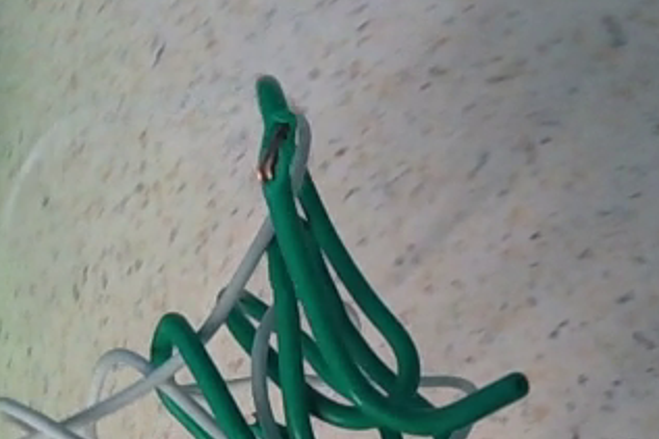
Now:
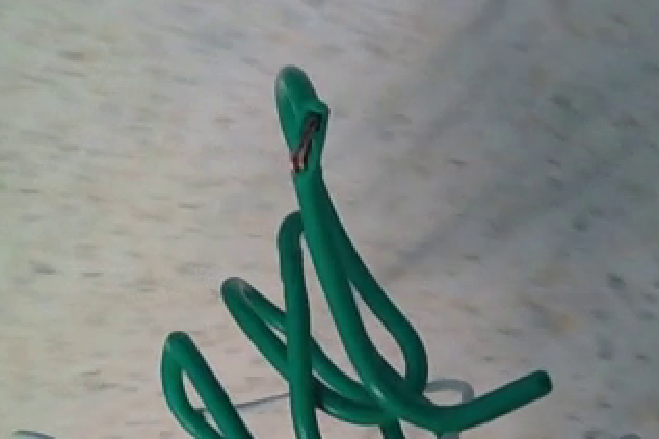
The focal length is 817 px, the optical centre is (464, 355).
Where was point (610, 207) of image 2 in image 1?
[577, 318]
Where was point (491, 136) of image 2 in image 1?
[483, 260]
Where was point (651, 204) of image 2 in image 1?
[609, 317]
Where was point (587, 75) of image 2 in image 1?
[556, 214]
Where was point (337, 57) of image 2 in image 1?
[360, 194]
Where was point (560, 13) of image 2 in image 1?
[534, 165]
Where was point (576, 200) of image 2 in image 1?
[551, 312]
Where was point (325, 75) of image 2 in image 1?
[350, 209]
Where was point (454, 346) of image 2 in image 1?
hidden
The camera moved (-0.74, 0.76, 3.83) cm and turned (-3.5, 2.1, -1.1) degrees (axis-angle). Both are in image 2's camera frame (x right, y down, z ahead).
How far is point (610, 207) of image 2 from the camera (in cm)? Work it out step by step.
In image 1: (577, 318)
Lens distortion: small
With the camera's turn undone = (577, 318) rotated by (3.5, -2.1, 1.1) degrees = (548, 270)
Parallax in y = 270 - 207 = 63 px
Pixels from centre = 270 - 355 = -85 px
Depth = (focal length * move down - pixels from centre * move ahead) / parallax = (817 * 0.76 - (-85) * 3.83) / 63 = (620.92 - (-325.55)) / 63 = 946.47 / 63 = 15.0 cm
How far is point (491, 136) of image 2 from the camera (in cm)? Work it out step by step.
In image 1: (483, 260)
Lens distortion: small
With the camera's turn undone = (483, 260) rotated by (3.5, -2.1, 1.1) degrees = (455, 209)
Parallax in y = 209 - 136 = 73 px
Pixels from centre = 209 - 355 = -146 px
Depth = (focal length * move down - pixels from centre * move ahead) / parallax = (817 * 0.76 - (-146) * 3.83) / 73 = (620.92 - (-559.18)) / 73 = 1180.1 / 73 = 16.2 cm
